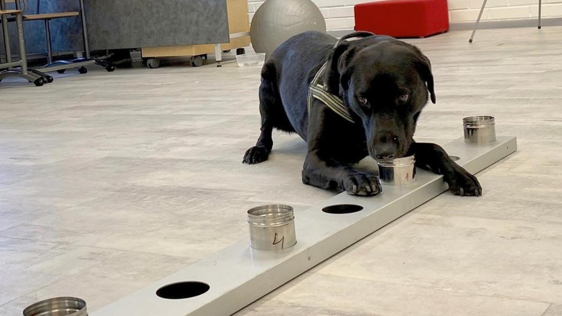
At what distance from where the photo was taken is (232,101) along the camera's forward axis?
442 cm

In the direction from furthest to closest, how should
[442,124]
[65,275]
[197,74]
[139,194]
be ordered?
[197,74], [442,124], [139,194], [65,275]

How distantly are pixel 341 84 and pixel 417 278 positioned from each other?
29.8 inches

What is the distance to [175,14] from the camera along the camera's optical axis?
712 cm

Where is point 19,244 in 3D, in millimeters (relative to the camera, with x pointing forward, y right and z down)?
(1920, -670, 221)

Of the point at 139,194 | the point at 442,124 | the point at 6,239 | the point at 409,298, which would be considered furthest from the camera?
the point at 442,124

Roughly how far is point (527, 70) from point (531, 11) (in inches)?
152

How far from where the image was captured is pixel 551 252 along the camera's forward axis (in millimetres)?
1535

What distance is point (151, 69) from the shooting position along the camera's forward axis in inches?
288

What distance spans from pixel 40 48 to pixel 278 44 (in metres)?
3.24

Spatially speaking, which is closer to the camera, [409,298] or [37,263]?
[409,298]

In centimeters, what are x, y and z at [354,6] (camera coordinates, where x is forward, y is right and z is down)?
(864, 85, -175)

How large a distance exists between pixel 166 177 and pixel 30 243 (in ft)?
2.36

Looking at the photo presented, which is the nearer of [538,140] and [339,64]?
[339,64]

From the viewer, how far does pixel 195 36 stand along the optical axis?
23.0 feet

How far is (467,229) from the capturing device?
1.73 m

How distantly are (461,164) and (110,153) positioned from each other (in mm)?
1550

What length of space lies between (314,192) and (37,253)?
791 mm

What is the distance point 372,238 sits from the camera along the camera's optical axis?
173 cm

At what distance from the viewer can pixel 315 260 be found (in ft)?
5.23

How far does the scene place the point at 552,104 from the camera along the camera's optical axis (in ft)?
10.6

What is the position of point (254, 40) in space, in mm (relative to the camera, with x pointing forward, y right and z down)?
(6766, -244, -1067)
